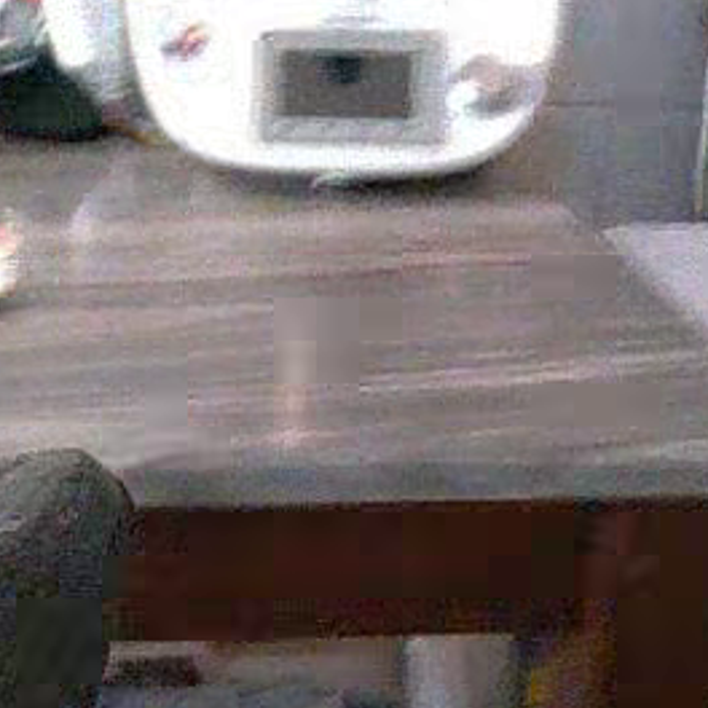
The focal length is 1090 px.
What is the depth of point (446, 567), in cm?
42.1
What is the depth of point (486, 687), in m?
0.968
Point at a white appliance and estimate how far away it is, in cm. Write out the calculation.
Position in the image: (272, 68)
Endpoints: (127, 2), (559, 2)
Size in the image = 559 − 127 = 432 px
True size ≈ 28.9 cm
Depth = focal length × true size ÷ size in the image = 1090 × 28.9 ÷ 432 = 72.9 cm
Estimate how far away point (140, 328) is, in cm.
46.6
